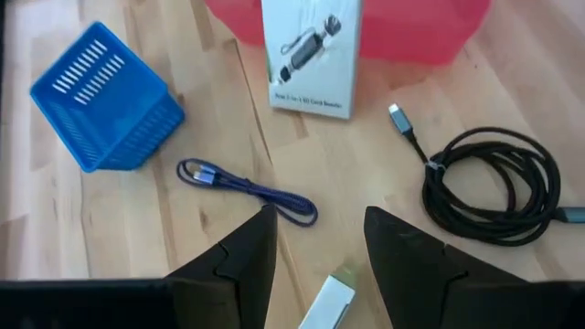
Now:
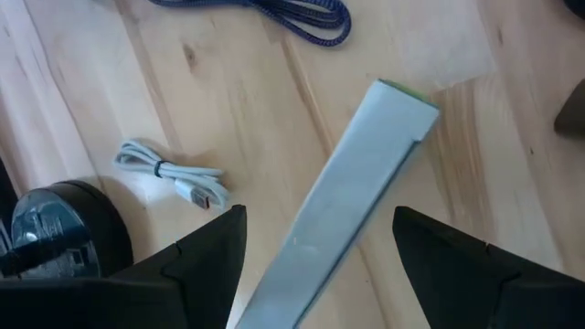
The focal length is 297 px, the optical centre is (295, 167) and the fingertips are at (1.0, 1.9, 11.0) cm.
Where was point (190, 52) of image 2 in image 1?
[204, 217]
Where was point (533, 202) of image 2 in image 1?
out of view
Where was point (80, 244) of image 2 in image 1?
out of view
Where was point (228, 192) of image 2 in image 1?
out of view
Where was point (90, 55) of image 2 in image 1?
[122, 209]
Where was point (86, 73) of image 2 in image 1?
[113, 221]
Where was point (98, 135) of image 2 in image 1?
[106, 272]
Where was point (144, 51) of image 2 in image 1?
[168, 211]
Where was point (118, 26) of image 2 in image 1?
[151, 191]
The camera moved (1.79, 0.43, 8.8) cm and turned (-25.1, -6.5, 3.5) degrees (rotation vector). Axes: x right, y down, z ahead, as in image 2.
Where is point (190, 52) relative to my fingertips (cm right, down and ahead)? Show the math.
In image 1: (204, 217)
Lens distortion: small
Corrected for the turn = (204, 217) rotated by (25.1, 6.5, -3.5) degrees = (238, 89)
Shift in x = 238 - 190 = 48 px
Pixels from centre = 238 - 295 = -57 px
Depth = (focal length × move right - pixels from centre × move ahead) / shift = (297 × 1.79 - (-57) × 8.8) / 48 = (531.63 - (-501.6)) / 48 = 1033.23 / 48 = 21.5 cm
Right of the camera = (x - centre x) × depth / focal length = (190 - 295) × 21.5 / 297 = -7.6 cm
Down from the camera = (y - centre y) × depth / focal length = (52 - 167) × 21.5 / 297 = -8.3 cm
Offset = (right, down, depth) - fingertips = (-7.6, -8.3, 21.5) - (1.0, 1.9, 11.0) = (-8.6, -10.2, 10.5) cm
Would the fingertips close on that exact spot? no
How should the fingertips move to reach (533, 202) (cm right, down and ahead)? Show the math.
In image 1: out of view, so can't triangulate
Depth by eye ≈ 15.1 cm
Right of the camera ≈ 12.3 cm
Down from the camera ≈ 1.8 cm
Offset = (right, down, depth) - fingertips = (12.3, 1.8, 15.1) - (1.0, 1.9, 11.0) = (11.3, -0.1, 4.1) cm
Would the fingertips close on that exact spot? no
